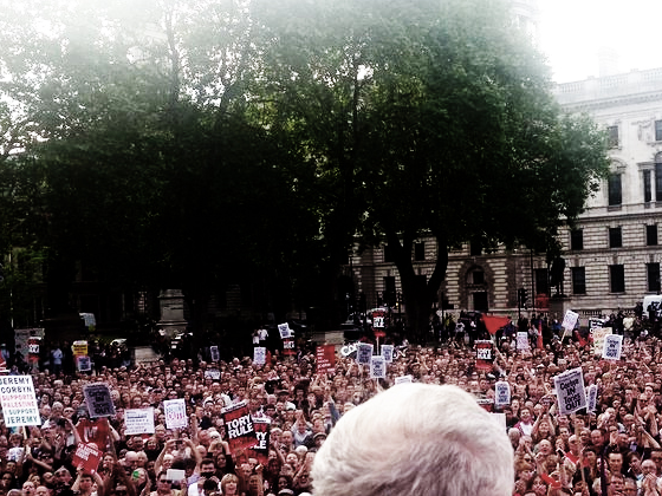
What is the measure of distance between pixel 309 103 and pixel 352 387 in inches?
856

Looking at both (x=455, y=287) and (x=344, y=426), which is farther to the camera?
(x=455, y=287)

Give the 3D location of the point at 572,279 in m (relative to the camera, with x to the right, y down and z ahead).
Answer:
(16.68, 2.13, 73.76)

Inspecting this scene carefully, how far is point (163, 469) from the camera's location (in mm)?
13579

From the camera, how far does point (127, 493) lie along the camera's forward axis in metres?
12.5

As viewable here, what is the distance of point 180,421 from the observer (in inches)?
636

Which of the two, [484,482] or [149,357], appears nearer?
[484,482]

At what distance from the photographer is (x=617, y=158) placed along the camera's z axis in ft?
233

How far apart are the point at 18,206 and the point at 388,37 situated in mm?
13880

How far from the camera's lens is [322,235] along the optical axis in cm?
4455

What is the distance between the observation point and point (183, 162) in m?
37.7

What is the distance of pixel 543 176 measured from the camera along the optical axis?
46.3 metres

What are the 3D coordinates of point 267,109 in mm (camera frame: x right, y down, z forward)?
(-2366, -5283, 42169)

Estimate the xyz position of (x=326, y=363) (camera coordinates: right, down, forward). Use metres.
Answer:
(-0.08, 2.51, 23.61)

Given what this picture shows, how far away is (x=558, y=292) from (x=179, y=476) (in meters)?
61.4

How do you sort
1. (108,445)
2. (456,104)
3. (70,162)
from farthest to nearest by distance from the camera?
(456,104), (70,162), (108,445)

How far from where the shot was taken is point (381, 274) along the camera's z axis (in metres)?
78.3

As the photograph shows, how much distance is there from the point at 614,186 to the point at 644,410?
2332 inches

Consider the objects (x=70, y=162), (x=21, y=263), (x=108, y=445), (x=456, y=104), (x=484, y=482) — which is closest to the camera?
(x=484, y=482)

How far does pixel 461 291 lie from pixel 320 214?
32.2 meters

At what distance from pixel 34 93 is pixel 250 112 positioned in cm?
951

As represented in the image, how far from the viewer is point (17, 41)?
3411 centimetres

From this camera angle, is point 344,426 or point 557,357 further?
point 557,357
